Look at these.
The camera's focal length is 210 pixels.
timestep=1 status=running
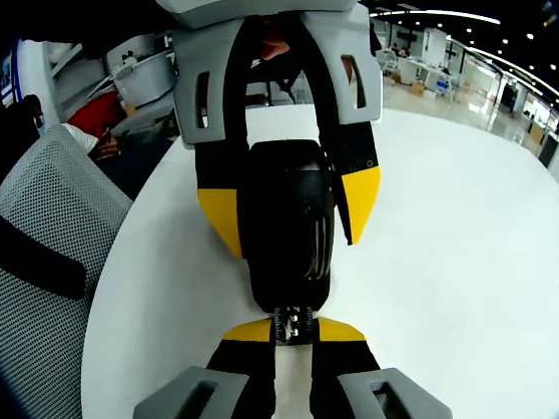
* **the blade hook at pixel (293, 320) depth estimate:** 112 millimeters
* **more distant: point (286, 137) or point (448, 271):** point (286, 137)
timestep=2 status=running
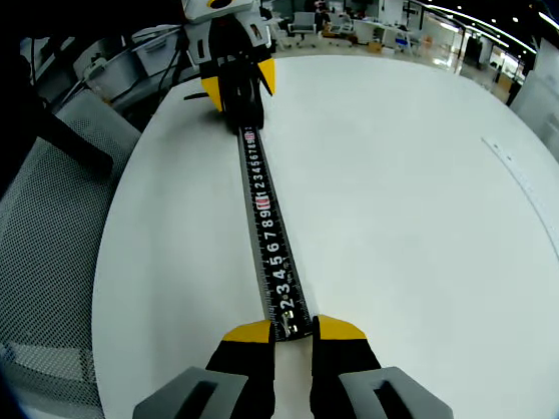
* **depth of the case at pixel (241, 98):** 223 millimeters
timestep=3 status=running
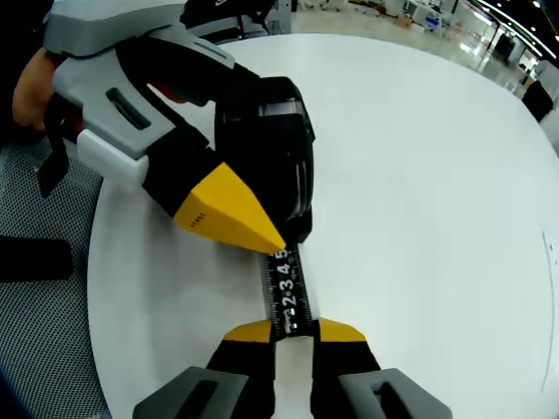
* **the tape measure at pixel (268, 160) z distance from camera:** 87 millimeters
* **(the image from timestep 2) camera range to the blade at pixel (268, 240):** 150 millimeters
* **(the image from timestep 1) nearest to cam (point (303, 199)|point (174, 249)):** point (303, 199)
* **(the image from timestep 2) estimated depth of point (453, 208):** 158 millimeters
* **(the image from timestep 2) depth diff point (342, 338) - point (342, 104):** -201 millimeters
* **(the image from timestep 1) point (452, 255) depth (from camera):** 141 millimeters
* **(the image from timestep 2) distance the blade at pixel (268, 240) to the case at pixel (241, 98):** 173 millimeters
